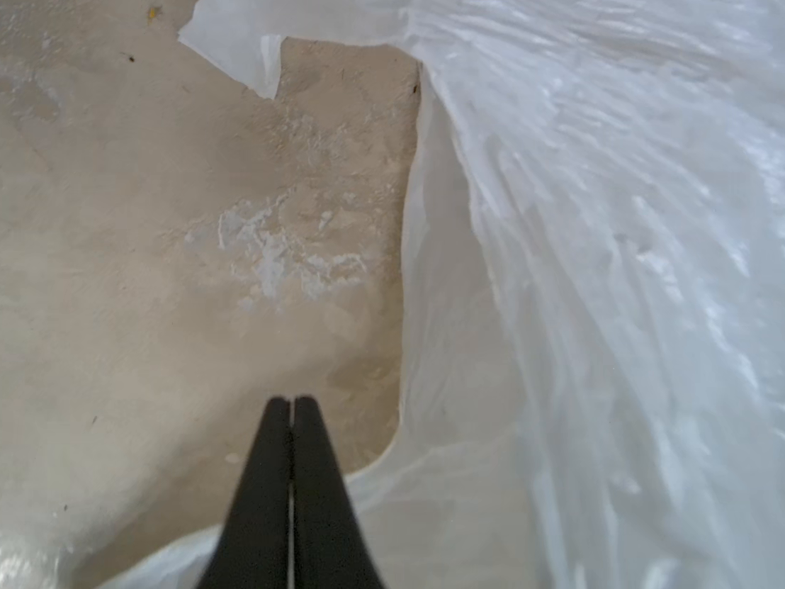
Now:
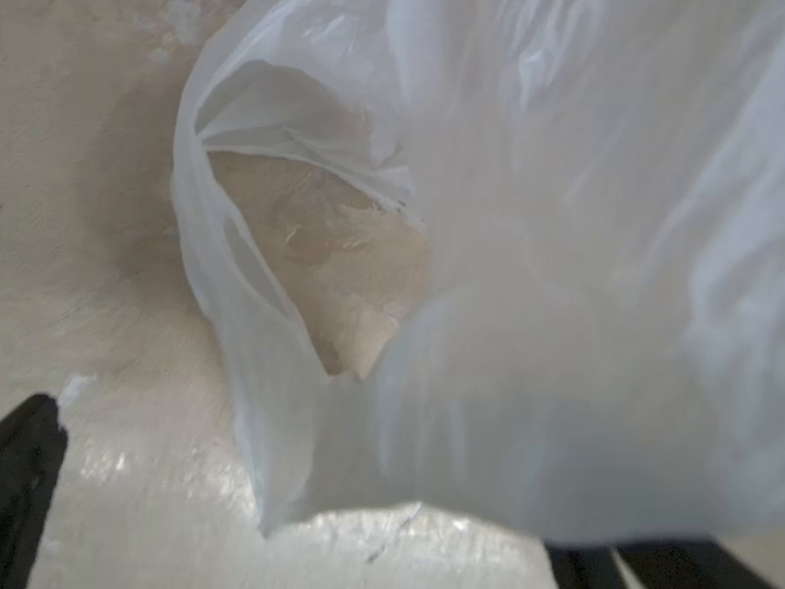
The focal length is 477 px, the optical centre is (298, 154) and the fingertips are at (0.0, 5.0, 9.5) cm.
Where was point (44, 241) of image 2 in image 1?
[126, 454]
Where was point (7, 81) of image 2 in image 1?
[122, 308]
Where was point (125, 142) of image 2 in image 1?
[207, 373]
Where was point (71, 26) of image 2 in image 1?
[182, 268]
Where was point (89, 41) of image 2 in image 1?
[193, 283]
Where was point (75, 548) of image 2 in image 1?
out of view
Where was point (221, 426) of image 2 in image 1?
out of view
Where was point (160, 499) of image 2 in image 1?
out of view
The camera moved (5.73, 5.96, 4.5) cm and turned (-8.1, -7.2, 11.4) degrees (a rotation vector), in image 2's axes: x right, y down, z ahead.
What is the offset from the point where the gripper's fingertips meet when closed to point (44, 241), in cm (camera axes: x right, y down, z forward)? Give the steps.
Match in image 1: (126, 454)
Lens distortion: small
With the camera's turn undone = (126, 454) rotated by (8.1, 7.2, -11.4) degrees = (250, 380)
Parallax in x = 250 − 44 = 206 px
Pixels from centre = 250 − 298 = -48 px
Depth = (focal length × move right − pixels from centre × move ahead) ÷ parallax = (477 × 5.73 − (-48) × 4.5) ÷ 206 = (2733.21 − (-216)) ÷ 206 = 2949.21 ÷ 206 = 14.3 cm
Right of the camera ≈ -7.6 cm
Down from the camera ≈ 2.4 cm
Offset = (right, down, depth) − fingertips = (-7.6, 2.4, 14.3) − (0.0, 5.0, 9.5) = (-7.6, -2.6, 4.8) cm
Is that point where the fingertips would close? no
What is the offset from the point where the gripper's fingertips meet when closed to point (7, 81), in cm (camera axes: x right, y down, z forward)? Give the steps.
Match in image 1: (122, 308)
Lens distortion: small
With the camera's turn undone = (122, 308) rotated by (8.1, 7.2, -11.4) degrees = (217, 256)
Parallax in x = 217 − 7 = 210 px
Pixels from centre = 217 − 298 = -81 px
Depth = (focal length × move right − pixels from centre × move ahead) ÷ parallax = (477 × 5.73 − (-81) × 4.5) ÷ 210 = (2733.21 − (-364.5)) ÷ 210 = 3097.71 ÷ 210 = 14.8 cm
Right of the camera ≈ -9.1 cm
Down from the camera ≈ -2.1 cm
Offset = (right, down, depth) − fingertips = (-9.1, -2.1, 14.8) − (0.0, 5.0, 9.5) = (-9.1, -7.1, 5.3) cm
Is that point where the fingertips would close? no
